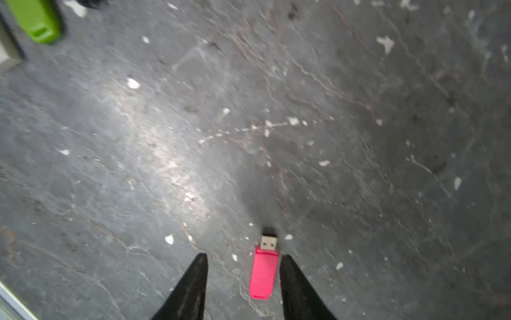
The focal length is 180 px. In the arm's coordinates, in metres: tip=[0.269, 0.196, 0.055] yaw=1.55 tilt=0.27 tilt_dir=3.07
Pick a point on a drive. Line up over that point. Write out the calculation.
Drive: at (264, 273)
Going straight down, the gripper lands at: (246, 215)
Error right in the image ~ 0.015 m
Error up in the image ~ -0.045 m
Image right, in the arm's axes = (cos(yaw), sin(yaw)) = (cos(1.55), sin(1.55)) = (0.021, 1.000)
Image up, in the arm's axes = (-sin(yaw), cos(yaw)) = (-1.000, 0.021)
Move = error right * image right + error up * image up = 0.015 * (0.021, 1.000) + (-0.045) * (-1.000, 0.021) = (0.045, 0.014) m
Goal = tip + move = (0.269, 0.196) + (0.045, 0.014) = (0.314, 0.210) m
Length of the move = sqrt(0.045**2 + 0.014**2) = 0.047 m
Lined up before the move (within 0.02 m)? 0.047 >= 0.02, so no
